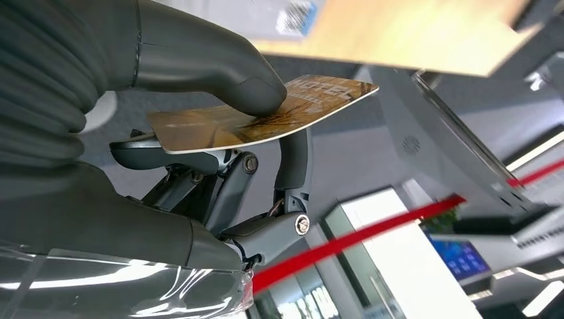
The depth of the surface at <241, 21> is 19.9 centimetres.
